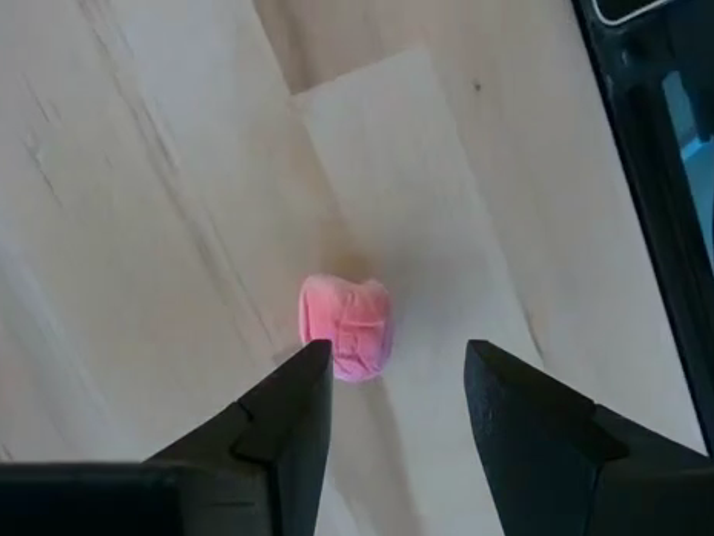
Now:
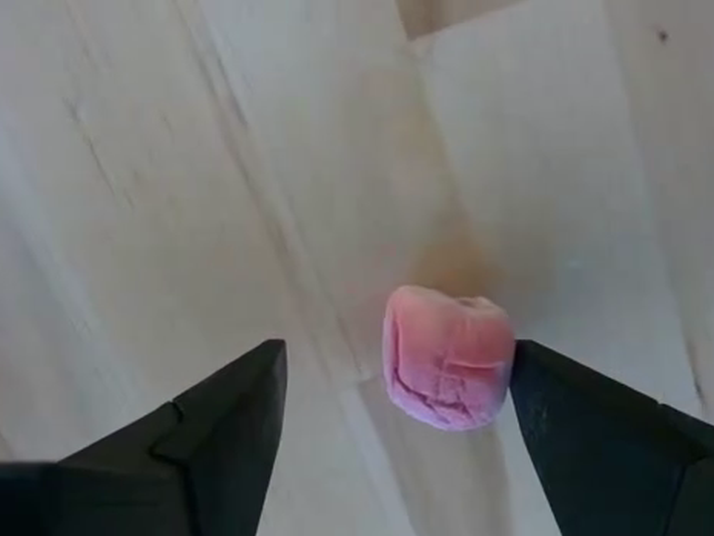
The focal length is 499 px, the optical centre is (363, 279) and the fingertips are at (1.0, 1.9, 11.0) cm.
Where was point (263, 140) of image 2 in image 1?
[185, 170]
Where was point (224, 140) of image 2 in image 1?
[154, 171]
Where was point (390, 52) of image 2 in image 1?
[277, 105]
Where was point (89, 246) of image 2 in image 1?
[50, 260]
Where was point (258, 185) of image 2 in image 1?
[183, 204]
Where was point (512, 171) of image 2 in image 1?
[378, 188]
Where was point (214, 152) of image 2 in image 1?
[146, 181]
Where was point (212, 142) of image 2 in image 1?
[145, 173]
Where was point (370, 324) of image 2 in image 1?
[281, 307]
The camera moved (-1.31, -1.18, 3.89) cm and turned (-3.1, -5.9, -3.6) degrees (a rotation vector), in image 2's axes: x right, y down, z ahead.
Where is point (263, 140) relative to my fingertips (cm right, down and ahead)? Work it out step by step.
In image 1: (185, 170)
Lens distortion: small, but there's too little parallax to triangulate reliably
Estimated depth: about 11.5 cm
Right of the camera = (x - centre x) * depth / focal length = (263 - 363) * 11.5 / 499 = -2.3 cm
Down from the camera = (y - centre y) * depth / focal length = (140 - 279) * 11.5 / 499 = -3.2 cm
From the fingertips = (right, down, depth) - fingertips = (-2.3, -3.2, 11.5) - (1.0, 1.9, 11.0) = (-3.3, -5.1, 0.5) cm
Between the fingers? no
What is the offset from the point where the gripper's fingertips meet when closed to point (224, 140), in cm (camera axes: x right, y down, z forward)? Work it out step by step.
In image 1: (154, 171)
Lens distortion: small
With the camera's turn undone = (154, 171) rotated by (3.1, 5.9, 3.6) degrees = (217, 136)
Disparity in x = 217 - 224 = -7 px, too small to triangulate
Estimated depth: about 11.5 cm
Right of the camera = (x - centre x) * depth / focal length = (224 - 363) * 11.5 / 499 = -3.2 cm
Down from the camera = (y - centre y) * depth / focal length = (140 - 279) * 11.5 / 499 = -3.2 cm
From the fingertips = (right, down, depth) - fingertips = (-3.2, -3.2, 11.5) - (1.0, 1.9, 11.0) = (-4.2, -5.1, 0.5) cm
Between the fingers? no
